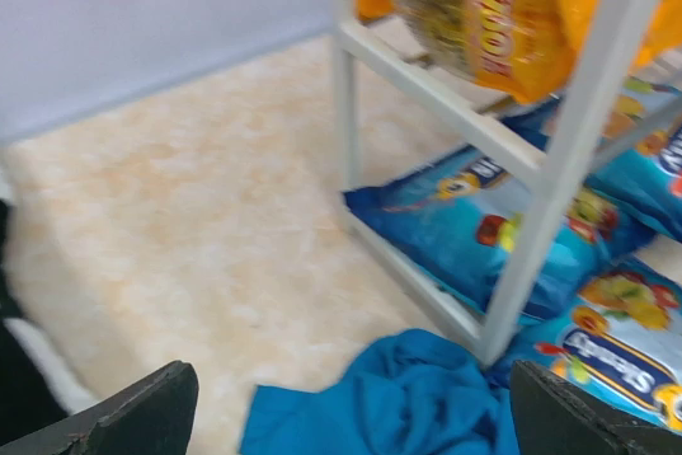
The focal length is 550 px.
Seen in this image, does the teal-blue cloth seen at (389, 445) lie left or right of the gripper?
right
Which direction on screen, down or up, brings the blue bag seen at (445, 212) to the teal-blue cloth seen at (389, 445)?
down
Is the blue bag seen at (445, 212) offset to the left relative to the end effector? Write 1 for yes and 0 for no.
0
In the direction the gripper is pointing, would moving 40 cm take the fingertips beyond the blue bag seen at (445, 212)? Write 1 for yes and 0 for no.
1
